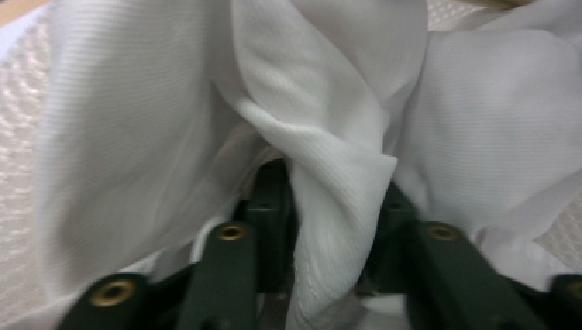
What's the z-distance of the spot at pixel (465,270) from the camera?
5.7 centimetres

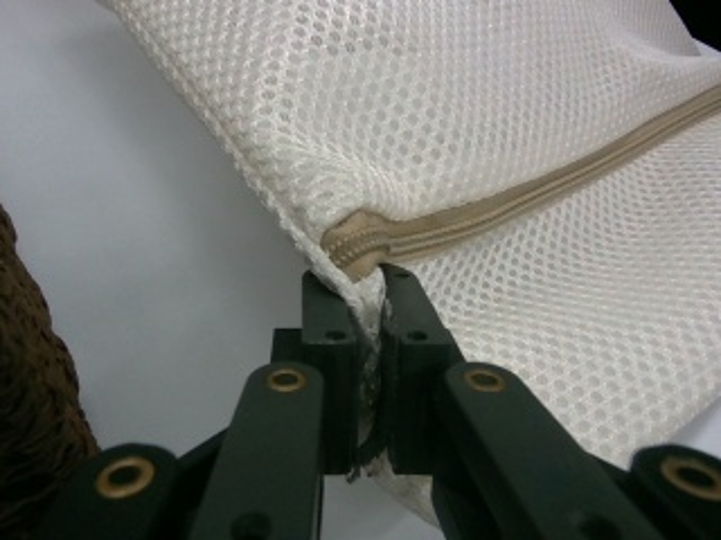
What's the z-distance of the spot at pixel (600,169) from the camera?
21.3 centimetres

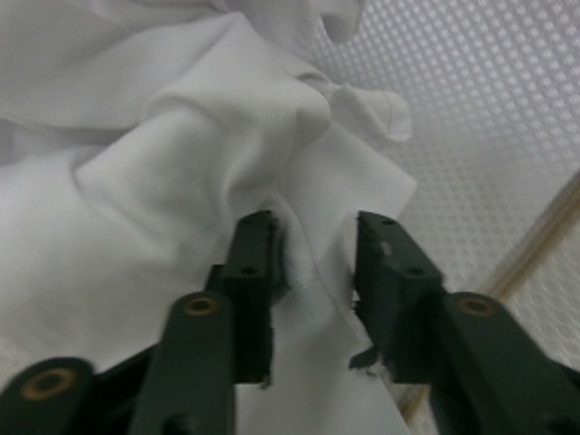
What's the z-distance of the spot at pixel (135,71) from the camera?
13.0 centimetres

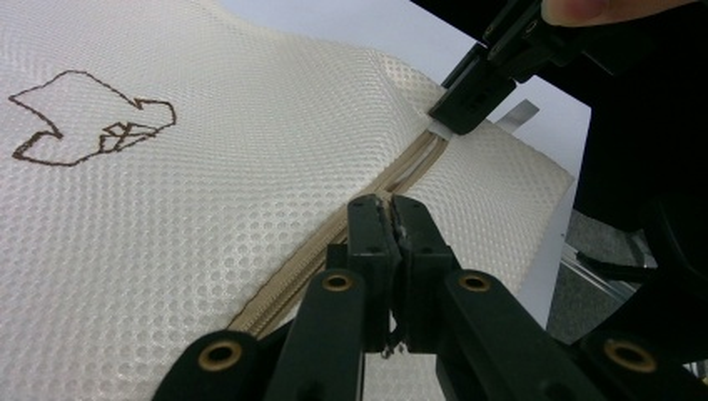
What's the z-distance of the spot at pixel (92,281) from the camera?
14.6 centimetres

